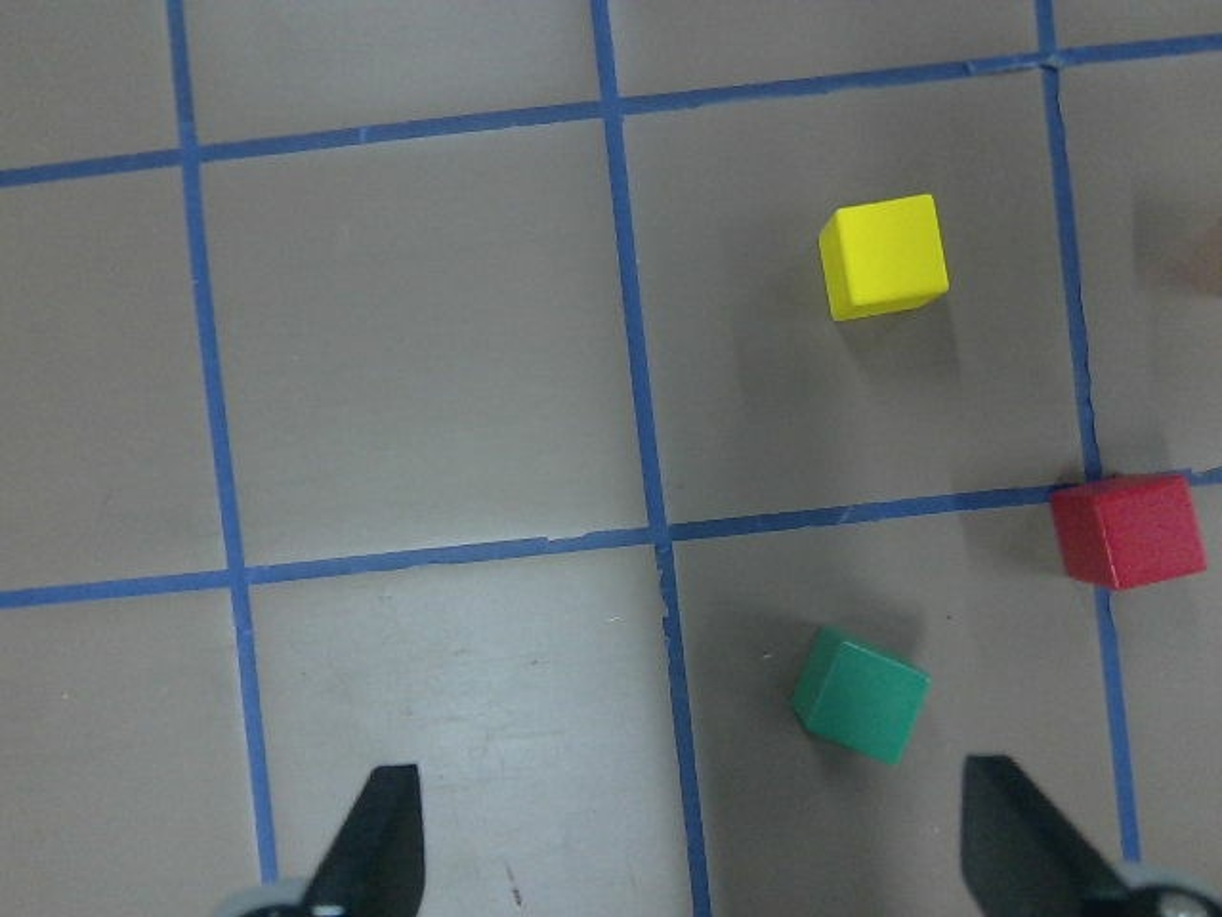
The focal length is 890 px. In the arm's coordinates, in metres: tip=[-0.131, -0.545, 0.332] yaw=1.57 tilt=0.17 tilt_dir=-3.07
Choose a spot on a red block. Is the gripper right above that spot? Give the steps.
Red block: at (1127, 530)
Spot straight below the gripper: (651, 595)
Offset right in the image ≈ 0.237 m
Offset up in the image ≈ 0.034 m
Image right, in the arm's axes = (cos(yaw), sin(yaw)) = (cos(1.57), sin(1.57)) = (0.001, 1.000)
Image up, in the arm's axes = (-sin(yaw), cos(yaw)) = (-1.000, 0.001)
Move = offset right × image right + offset up × image up = 0.237 × (0.001, 1.000) + 0.034 × (-1.000, 0.001) = (-0.034, 0.237) m
Target = tip + move = (-0.131, -0.545) + (-0.034, 0.237) = (-0.165, -0.308) m
Distance to move = √((-0.034)² + 0.237²) = 0.239 m
Lined up (within 0.02 m)? 0.239 ≥ 0.02, so no
